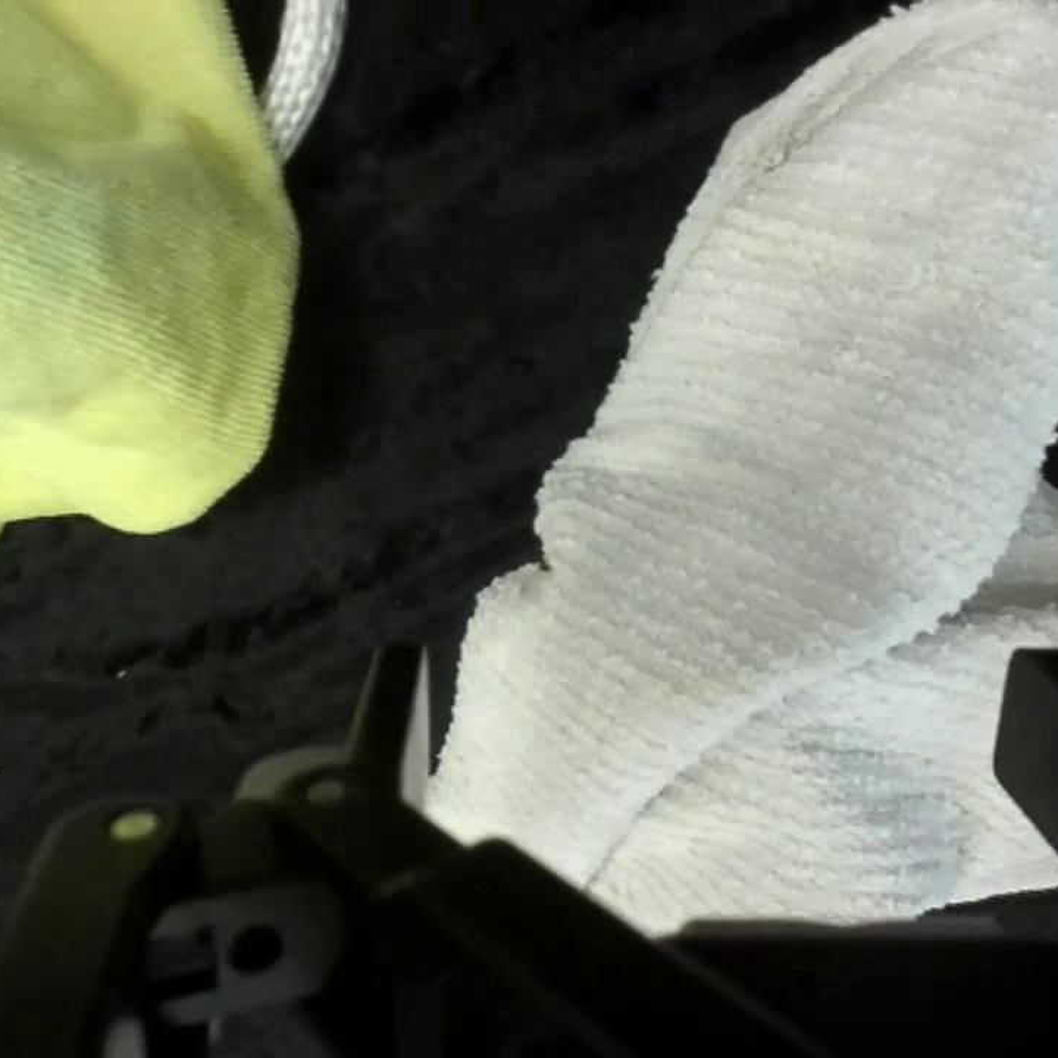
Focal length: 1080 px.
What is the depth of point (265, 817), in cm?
11.4
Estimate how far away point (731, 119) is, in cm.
24.0
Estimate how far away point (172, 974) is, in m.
0.10
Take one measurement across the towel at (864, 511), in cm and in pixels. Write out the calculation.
Physical span ≈ 16.6 cm
Opposite edges: (782, 93), (942, 905)
Span in pixels = √((942 - 782)² + (905 - 93)²) = 828 px
